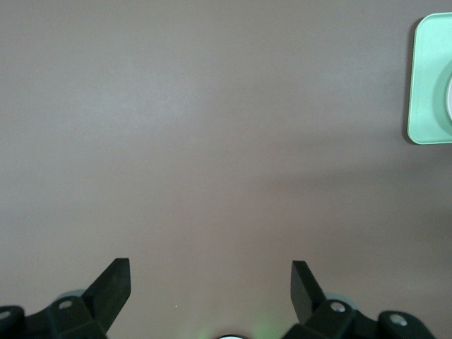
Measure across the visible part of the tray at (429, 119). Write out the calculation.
Actual size ≈ 26.7 cm
Edges: (429, 15), (429, 143)
Apparent size = 143 - 15 = 128 px
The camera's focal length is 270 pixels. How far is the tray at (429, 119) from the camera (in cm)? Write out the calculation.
Distance = focal length × actual size / apparent size = 270 × 26.7 / 128 = 56.3 cm
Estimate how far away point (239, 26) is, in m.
0.57
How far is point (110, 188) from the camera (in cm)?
63.1
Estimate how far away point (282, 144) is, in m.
0.61
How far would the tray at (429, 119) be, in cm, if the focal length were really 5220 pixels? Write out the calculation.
Distance = focal length × actual size / apparent size = 5220 × 26.7 / 128 = 1088.9 cm
